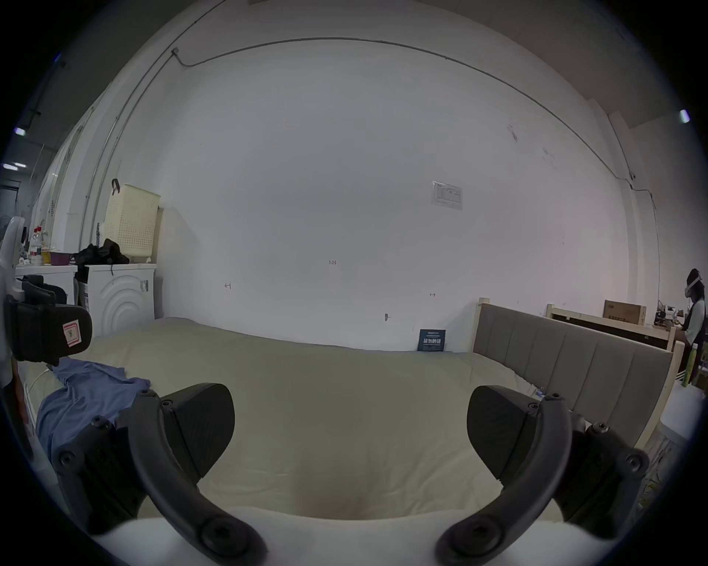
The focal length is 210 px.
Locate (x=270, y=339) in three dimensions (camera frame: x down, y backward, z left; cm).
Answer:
(32.0, -110.6, 47.6)

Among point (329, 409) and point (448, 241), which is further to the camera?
point (448, 241)

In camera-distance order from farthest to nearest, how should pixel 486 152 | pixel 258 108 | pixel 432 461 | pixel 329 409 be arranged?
pixel 486 152 → pixel 258 108 → pixel 329 409 → pixel 432 461

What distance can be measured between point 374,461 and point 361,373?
47.3cm

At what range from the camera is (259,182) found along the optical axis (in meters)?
1.13

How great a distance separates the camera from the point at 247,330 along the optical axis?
117.3cm

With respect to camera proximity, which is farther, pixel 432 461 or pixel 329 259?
pixel 329 259

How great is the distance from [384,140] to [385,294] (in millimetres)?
1003

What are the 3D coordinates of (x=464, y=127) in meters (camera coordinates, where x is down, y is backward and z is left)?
(-1.206, -1.175, -0.851)

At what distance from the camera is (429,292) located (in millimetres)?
1222

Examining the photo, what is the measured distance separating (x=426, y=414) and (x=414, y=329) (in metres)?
0.71

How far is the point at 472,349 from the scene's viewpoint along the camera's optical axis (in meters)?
1.17

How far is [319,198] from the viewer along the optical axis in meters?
1.16

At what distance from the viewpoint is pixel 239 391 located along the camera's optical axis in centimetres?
55.3

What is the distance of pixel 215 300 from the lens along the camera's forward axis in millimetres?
1156

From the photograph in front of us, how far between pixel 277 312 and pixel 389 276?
0.69 meters

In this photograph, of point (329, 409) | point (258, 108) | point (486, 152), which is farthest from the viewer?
point (486, 152)

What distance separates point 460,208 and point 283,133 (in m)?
1.28

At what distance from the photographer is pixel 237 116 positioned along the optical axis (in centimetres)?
107.4

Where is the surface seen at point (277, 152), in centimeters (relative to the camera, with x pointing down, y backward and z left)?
(-84.2, -112.3, 49.6)

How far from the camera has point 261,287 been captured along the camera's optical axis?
1169 mm

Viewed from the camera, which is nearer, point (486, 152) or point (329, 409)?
point (329, 409)

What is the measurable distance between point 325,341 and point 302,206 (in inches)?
31.97
